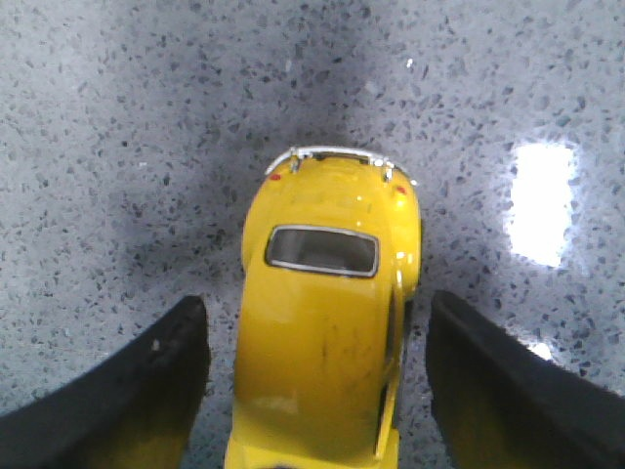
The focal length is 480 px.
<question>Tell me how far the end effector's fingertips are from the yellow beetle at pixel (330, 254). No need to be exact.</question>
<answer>1 inch</answer>
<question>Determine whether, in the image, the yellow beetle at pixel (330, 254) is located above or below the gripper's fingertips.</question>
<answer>above</answer>
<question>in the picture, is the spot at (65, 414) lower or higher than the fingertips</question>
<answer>lower</answer>
